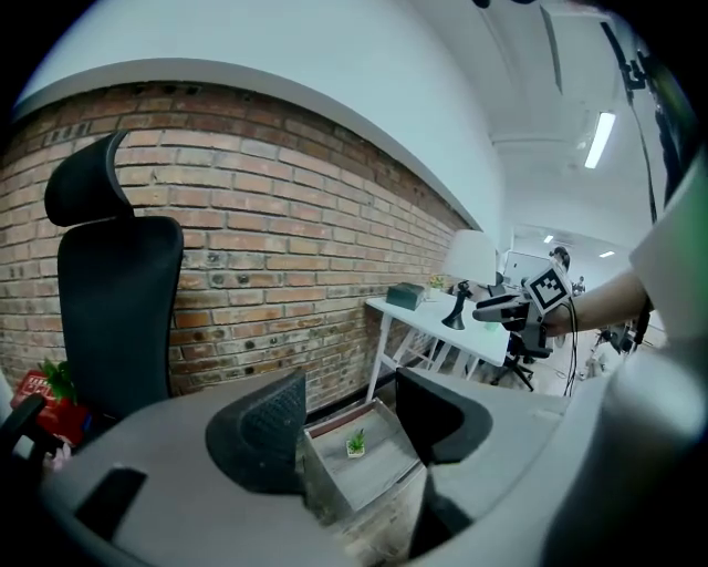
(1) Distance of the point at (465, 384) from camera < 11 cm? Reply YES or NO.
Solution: YES
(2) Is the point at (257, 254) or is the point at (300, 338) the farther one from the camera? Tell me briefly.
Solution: The point at (300, 338) is farther.
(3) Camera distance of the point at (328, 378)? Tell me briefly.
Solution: Maybe 82.6 cm.
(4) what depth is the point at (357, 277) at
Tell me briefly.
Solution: Roughly 76.9 cm from the viewpoint.
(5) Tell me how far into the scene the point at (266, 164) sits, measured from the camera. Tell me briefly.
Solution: 41.8 cm, roughly.
